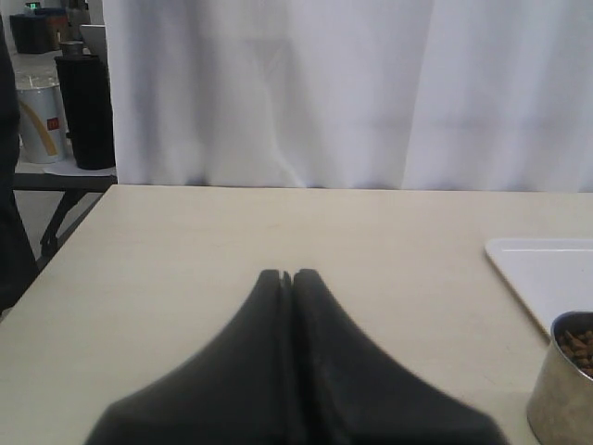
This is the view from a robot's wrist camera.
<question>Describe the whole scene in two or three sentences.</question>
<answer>A dark gripper reaches up from the bottom over a light-coloured table that is mostly empty. At the right are a flat white item and a round metallic container holding small brown pieces. A white curtain hangs behind the table, with a black cylindrical object and a whitish container in the background at the upper left.</answer>
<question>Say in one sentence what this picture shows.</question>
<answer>A mostly bare, pale tabletop is seen past a dark gripper, with a metallic container of brown pieces at the right edge and a white curtain behind.</answer>
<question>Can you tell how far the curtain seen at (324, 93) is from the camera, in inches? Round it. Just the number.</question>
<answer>25</answer>
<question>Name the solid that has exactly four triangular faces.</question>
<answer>A tetrahedron</answer>
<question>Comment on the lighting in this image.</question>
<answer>The lighting is soft and fairly even, while the gripper in front looks very dark.</answer>
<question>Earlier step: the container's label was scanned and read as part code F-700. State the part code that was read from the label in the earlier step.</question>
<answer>F-700</answer>
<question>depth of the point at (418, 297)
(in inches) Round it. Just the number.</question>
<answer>19</answer>
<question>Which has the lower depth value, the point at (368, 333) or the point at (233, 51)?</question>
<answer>point at (368, 333)</answer>
